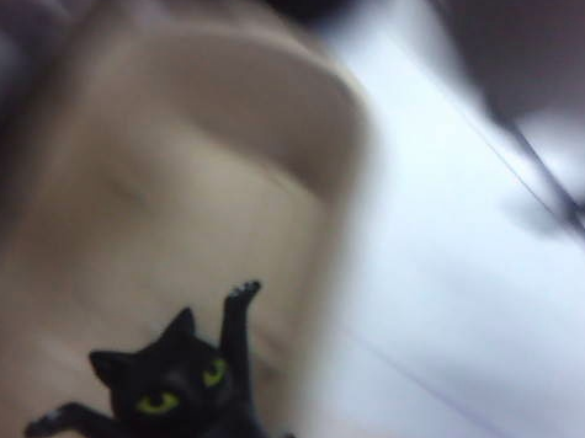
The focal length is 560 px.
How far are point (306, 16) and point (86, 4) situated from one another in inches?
3.62

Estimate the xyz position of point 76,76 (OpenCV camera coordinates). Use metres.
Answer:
(-0.072, -0.047, 0.187)

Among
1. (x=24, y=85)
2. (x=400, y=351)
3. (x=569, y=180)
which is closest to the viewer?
(x=24, y=85)

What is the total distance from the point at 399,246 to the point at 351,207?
0.025 metres

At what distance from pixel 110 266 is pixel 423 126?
144mm

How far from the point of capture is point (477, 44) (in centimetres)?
26.1

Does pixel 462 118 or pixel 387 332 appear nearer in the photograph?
pixel 387 332

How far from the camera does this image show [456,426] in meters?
0.207

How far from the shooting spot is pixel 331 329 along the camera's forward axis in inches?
8.52

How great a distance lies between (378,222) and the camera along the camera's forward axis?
23.2 cm

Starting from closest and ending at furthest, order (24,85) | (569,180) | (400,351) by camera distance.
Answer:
(24,85), (400,351), (569,180)

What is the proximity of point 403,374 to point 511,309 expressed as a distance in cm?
5.1

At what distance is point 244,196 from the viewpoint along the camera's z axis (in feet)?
0.750

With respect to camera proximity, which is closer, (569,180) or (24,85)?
(24,85)

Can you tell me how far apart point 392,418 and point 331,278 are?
0.187 feet

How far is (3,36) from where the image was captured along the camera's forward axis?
0.182 metres

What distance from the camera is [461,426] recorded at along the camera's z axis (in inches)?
8.16

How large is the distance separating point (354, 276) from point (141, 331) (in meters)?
0.085

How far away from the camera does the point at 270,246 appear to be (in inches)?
8.76

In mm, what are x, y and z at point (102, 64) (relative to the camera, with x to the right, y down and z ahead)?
(-65, -53, 192)

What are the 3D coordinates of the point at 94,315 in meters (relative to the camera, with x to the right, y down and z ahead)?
(-0.074, 0.036, 0.208)

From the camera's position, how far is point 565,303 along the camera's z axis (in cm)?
22.5

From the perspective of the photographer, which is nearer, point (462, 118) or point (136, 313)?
point (136, 313)
